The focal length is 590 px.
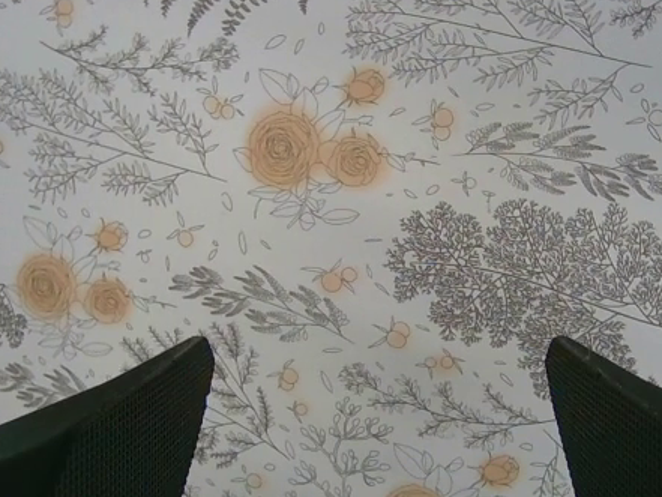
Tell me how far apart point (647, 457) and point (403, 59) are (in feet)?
0.852

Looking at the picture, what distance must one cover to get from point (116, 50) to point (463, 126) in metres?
0.202

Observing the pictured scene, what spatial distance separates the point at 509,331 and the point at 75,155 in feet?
0.883

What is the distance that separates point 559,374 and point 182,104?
0.894 feet

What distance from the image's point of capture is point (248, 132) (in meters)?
0.334

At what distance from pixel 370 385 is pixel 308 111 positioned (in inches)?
6.07

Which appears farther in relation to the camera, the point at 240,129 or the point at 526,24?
the point at 240,129

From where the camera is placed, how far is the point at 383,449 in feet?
1.078

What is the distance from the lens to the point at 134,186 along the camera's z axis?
0.354 metres

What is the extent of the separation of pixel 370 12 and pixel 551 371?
234mm

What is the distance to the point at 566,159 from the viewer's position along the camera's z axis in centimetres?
29.4

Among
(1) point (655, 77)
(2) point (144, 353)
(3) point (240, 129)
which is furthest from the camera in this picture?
(2) point (144, 353)

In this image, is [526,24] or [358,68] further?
[358,68]

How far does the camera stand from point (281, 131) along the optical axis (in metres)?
0.329

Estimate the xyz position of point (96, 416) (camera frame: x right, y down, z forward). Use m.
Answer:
(-0.037, 0.027, 0.096)

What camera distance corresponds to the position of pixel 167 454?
0.393ft

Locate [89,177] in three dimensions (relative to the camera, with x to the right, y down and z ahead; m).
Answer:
(-0.141, -0.041, 0.360)

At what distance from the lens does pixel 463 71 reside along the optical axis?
303mm

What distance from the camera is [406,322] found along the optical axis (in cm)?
32.0

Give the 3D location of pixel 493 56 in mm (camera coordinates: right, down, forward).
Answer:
(83, -98, 299)

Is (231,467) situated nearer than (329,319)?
No

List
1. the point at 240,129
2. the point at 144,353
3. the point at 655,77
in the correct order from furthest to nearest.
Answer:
1. the point at 144,353
2. the point at 240,129
3. the point at 655,77

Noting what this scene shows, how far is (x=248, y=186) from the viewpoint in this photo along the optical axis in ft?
1.104
